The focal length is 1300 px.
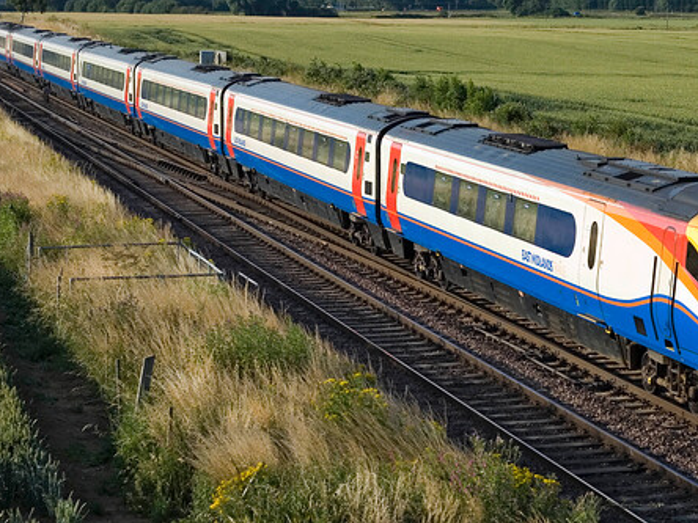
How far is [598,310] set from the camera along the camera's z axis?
642 inches

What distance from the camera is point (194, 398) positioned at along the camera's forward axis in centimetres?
1441

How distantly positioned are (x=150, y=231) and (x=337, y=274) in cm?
378

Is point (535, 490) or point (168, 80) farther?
point (168, 80)

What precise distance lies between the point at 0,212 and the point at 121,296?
9.39 m

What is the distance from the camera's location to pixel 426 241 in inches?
857

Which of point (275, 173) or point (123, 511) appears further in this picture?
point (275, 173)

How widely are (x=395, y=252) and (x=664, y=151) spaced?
14.3 meters

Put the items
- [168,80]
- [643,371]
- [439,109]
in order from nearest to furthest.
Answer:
[643,371], [168,80], [439,109]

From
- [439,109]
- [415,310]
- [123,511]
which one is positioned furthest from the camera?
[439,109]

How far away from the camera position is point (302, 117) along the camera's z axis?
2772 cm

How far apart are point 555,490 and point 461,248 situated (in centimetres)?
895

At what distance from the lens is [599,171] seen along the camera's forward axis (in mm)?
17159

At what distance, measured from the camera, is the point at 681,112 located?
55.6 metres

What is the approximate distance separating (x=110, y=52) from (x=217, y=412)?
118 feet

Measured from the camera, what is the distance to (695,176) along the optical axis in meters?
16.3

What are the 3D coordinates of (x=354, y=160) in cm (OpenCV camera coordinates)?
(11, -189, 2460)

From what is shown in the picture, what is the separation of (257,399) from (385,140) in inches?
404

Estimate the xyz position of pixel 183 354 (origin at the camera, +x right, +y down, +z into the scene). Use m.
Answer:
(-2.01, 1.13, 16.11)

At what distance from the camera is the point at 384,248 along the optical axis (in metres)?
24.6

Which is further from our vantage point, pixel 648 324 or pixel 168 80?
pixel 168 80

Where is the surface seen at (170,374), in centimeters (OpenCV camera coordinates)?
(-206, 131, 1532)

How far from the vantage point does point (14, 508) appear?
12424mm
